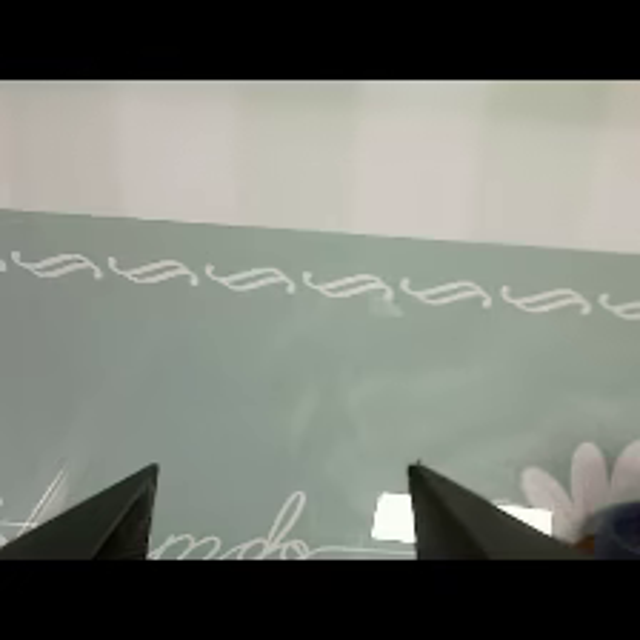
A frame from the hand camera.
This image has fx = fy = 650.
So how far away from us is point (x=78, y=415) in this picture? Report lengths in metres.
0.278 m
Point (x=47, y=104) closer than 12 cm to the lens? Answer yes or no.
no
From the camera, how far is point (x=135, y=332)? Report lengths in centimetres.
26.3 cm
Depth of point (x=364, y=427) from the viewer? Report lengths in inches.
10.9 in
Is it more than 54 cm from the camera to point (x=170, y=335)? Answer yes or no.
no
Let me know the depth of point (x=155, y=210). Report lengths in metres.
0.245 m
